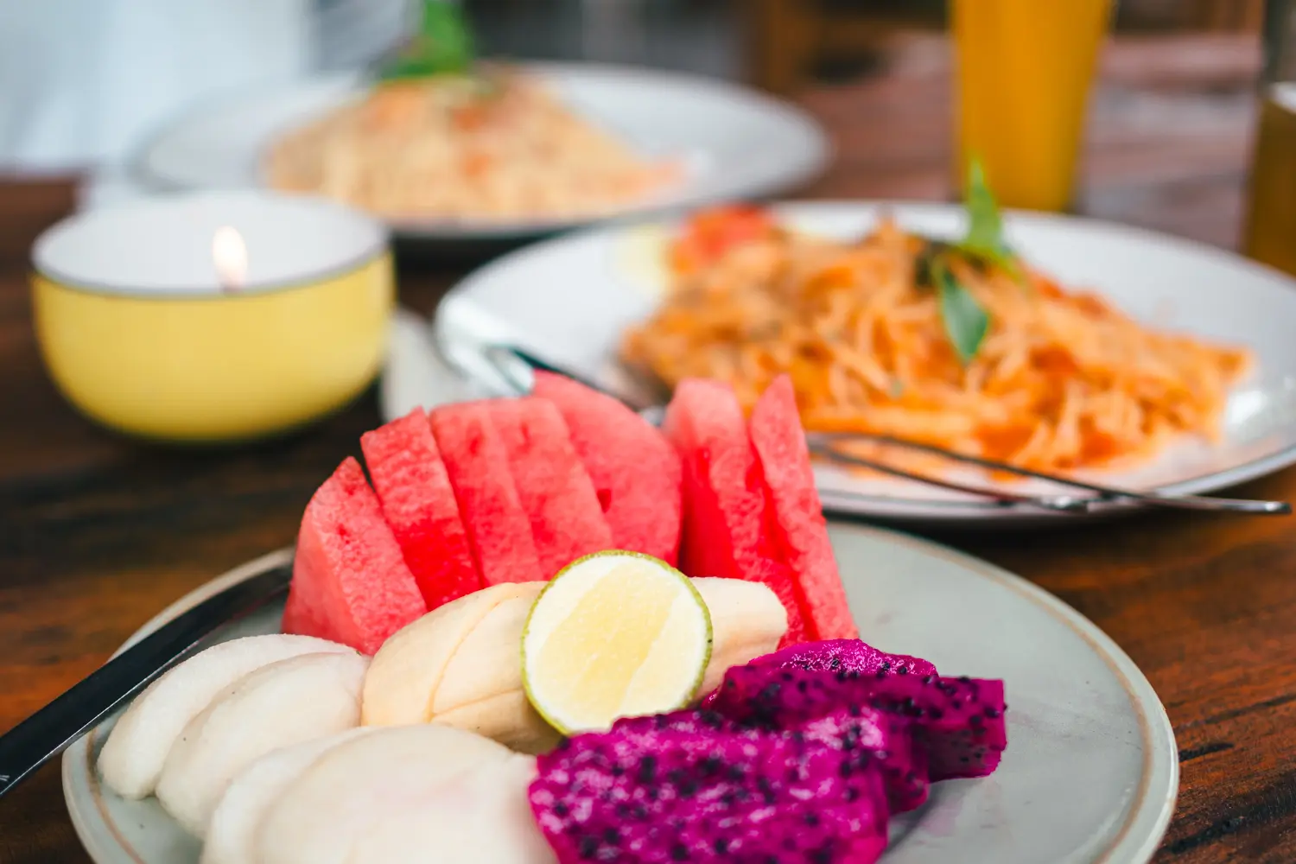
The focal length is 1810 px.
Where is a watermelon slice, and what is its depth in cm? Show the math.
Position in the image: (726, 498)
Edge pixels: (687, 381), (783, 643)
Size in the image = √((783 - 687)² + (643 - 381)²) = 279 px
Actual size ≈ 5.4 cm
Depth = focal length · actual size / size in the image = 1810 · 5.4 / 279 = 35.0 cm
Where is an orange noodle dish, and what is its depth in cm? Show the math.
Position in the image: (928, 345)
Edge pixels: (669, 288), (1223, 402)
Size in the image = √((1223 - 669)² + (402 - 288)²) = 566 px
Actual size ≈ 15.9 cm
Depth = focal length · actual size / size in the image = 1810 · 15.9 / 566 = 50.8 cm
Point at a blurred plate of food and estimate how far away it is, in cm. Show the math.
Position in the image: (497, 147)
Edge pixels: (139, 152), (823, 142)
Size in the image = √((823 - 139)² + (152 - 142)²) = 684 px
Actual size ≈ 28.1 cm
Depth = focal length · actual size / size in the image = 1810 · 28.1 / 684 = 74.4 cm
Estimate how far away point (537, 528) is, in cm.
34.9
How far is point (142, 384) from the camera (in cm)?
43.5
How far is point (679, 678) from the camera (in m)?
0.309
